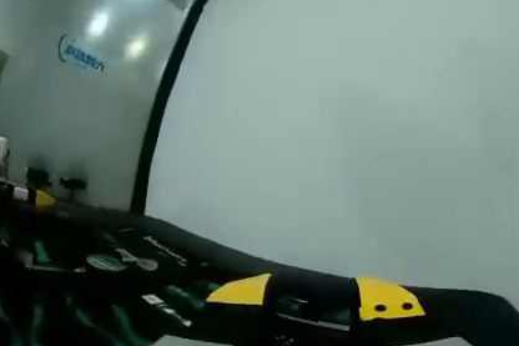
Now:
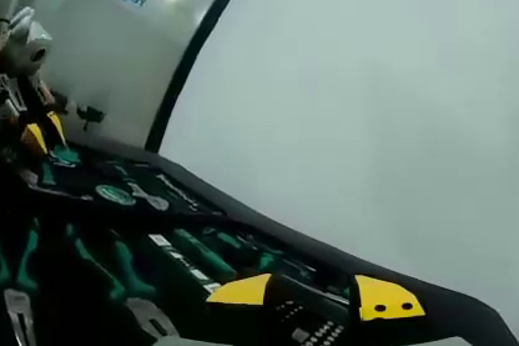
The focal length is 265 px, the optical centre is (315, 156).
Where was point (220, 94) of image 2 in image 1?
[192, 146]
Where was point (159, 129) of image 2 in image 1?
[141, 189]
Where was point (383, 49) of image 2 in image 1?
[338, 72]
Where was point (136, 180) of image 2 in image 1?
[124, 245]
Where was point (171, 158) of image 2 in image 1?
[157, 216]
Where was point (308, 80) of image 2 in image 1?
[272, 117]
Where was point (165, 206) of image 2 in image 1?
[154, 266]
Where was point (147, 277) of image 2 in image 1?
[145, 334]
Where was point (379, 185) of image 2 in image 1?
[359, 205]
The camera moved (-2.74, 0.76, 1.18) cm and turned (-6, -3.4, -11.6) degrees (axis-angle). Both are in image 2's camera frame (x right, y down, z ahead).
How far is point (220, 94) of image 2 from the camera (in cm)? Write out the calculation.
In image 1: (192, 146)
Lens distortion: too large to triangulate
Depth by eye ≈ 87.0 cm
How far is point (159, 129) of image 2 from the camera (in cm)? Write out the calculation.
In image 1: (141, 189)
Lens distortion: too large to triangulate
Depth by eye ≈ 97.0 cm
